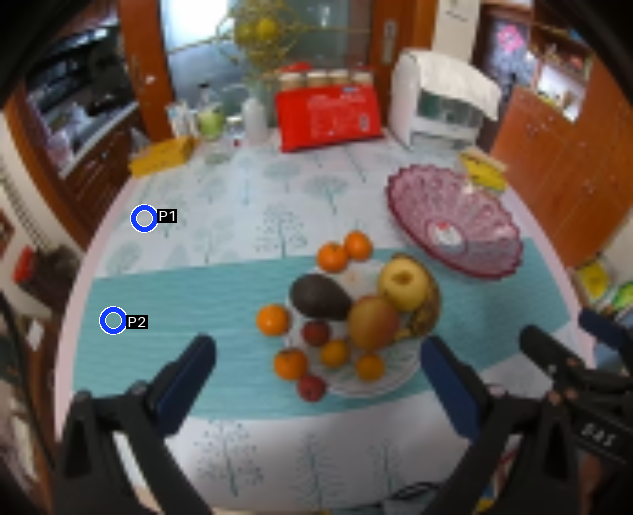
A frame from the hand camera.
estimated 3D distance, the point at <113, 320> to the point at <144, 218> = 24.0 cm
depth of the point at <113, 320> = 30.0 cm
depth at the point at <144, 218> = 43.1 cm
